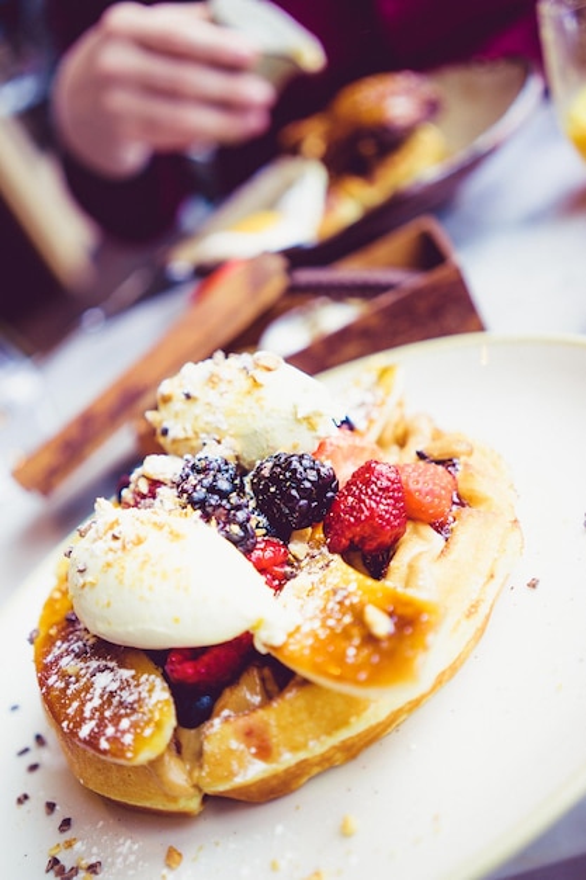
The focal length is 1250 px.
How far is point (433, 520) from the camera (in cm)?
38.0
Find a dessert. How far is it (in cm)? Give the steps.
Location: (270, 584)
Endpoints: (68, 756), (447, 432)
Span in pixels = √((447 - 68)² + (756 - 432)²) = 499 px
Physical span ≈ 14.5 cm
Depth = focal length × physical span / span in pixels = 1250 × 14.5 / 499 = 36.3 cm
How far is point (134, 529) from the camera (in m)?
0.36
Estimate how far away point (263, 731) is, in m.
0.35
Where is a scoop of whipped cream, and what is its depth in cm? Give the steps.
Location: (166, 581)
Endpoints: (70, 553), (293, 620)
Span in pixels = √((293 - 70)² + (620 - 553)²) = 233 px
Physical span ≈ 6.5 cm
Depth = focal length × physical span / span in pixels = 1250 × 6.5 / 233 = 34.9 cm
